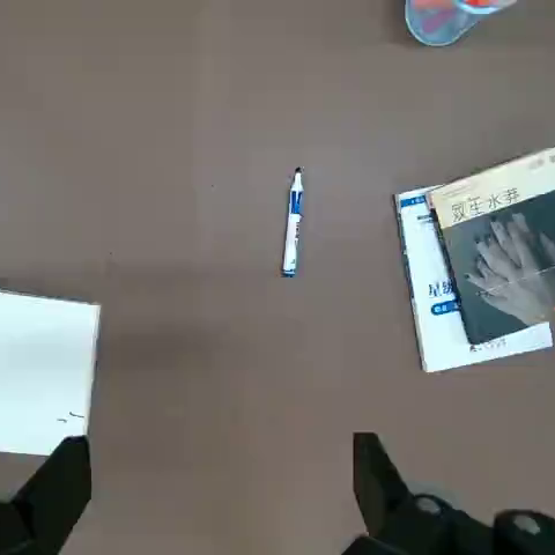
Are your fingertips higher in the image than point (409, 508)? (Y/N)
Y.
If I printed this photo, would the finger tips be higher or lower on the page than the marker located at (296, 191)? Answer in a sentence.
In the photo, the finger tips appear lower than the marker located at (296, 191).
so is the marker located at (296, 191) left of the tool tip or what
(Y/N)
N
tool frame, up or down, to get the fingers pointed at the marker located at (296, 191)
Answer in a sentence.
For pointing at the marker located at (296, 191), the required vertical shift in the end effector's frame is up.
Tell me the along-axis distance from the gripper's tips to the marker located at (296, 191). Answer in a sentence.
Moving straight along its axis, the tool tip reaches the level of the marker located at (296, 191) after 41.9 cm.
